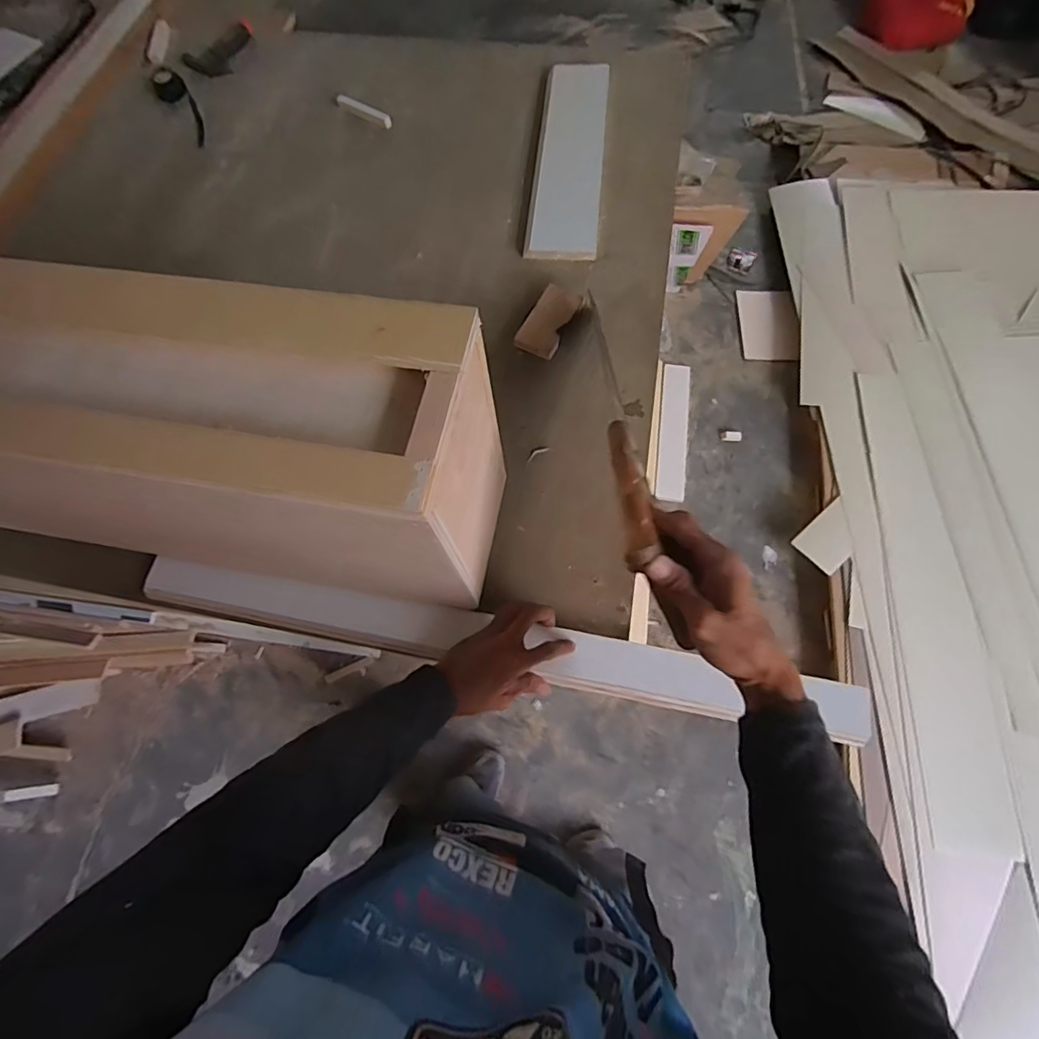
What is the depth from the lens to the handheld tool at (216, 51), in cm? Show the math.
Opposite edges: (186, 67), (251, 28)
True span across the view ≈ 15.3 cm
Apparent span = sqrt((251 - 186)^2 + (67 - 28)^2) = 76 px
Focal length ≈ 540 px
Distance from the camera = focal length * true span / apparent span = 540 * 15.3 / 76 = 108.7 cm
